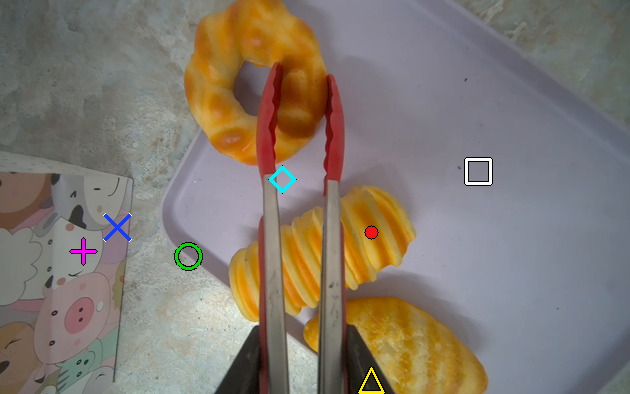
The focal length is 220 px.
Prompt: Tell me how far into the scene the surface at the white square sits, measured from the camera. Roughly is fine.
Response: Roughly 18 centimetres.

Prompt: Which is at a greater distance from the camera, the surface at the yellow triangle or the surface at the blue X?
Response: That would be the surface at the blue X.

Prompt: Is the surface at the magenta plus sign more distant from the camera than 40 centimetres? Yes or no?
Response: no

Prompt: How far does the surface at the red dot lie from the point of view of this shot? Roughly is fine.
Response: Maybe 15 centimetres.

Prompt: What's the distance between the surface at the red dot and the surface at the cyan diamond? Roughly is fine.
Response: Roughly 9 centimetres.

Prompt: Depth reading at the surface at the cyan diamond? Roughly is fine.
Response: 19 centimetres.

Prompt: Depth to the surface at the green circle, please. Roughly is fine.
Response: It's about 20 centimetres away.

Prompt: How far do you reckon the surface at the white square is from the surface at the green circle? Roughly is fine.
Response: Around 25 centimetres.

